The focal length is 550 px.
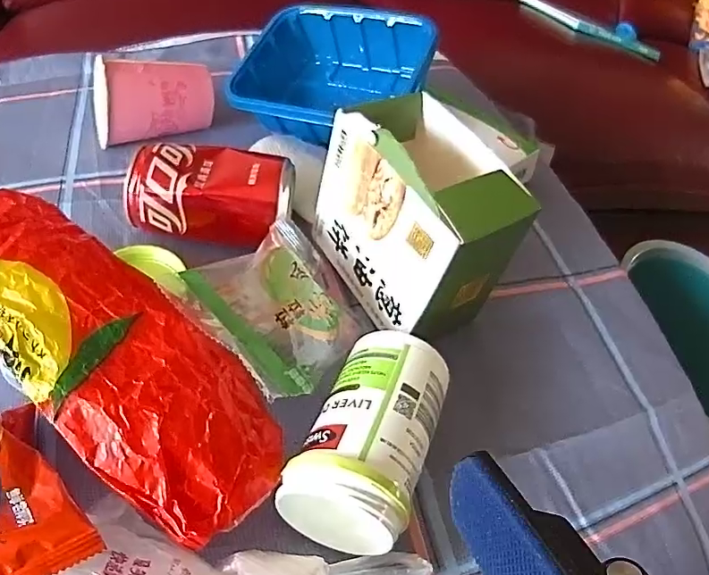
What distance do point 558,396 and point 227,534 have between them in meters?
0.20

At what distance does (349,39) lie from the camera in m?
0.44

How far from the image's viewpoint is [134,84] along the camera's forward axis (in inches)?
14.06

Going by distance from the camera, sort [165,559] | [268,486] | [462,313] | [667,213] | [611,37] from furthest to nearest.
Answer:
[611,37]
[667,213]
[462,313]
[268,486]
[165,559]

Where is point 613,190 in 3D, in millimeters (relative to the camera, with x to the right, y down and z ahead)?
(398, -143, 757)

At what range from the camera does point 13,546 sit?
0.16m

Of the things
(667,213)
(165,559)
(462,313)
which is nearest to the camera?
(165,559)

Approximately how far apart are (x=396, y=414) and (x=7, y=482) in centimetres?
16.2

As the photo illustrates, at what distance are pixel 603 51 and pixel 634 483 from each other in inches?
37.35

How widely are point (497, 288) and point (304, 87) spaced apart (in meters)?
0.24

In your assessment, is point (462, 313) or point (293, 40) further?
point (293, 40)

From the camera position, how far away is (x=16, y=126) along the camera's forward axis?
0.40 metres

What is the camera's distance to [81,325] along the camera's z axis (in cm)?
19.8

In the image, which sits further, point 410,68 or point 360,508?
point 410,68

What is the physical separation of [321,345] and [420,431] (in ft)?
0.21

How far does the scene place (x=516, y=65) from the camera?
806mm

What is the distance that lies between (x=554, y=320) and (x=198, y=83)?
0.30m

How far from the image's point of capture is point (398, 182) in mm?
247

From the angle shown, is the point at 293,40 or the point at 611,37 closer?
the point at 293,40

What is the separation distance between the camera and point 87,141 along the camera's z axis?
396 mm

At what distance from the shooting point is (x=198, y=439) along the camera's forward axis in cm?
19.6

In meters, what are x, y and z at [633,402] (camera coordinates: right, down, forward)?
(0.180, 0.068, 0.310)

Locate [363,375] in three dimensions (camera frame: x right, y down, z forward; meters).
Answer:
(0.004, 0.037, 0.233)
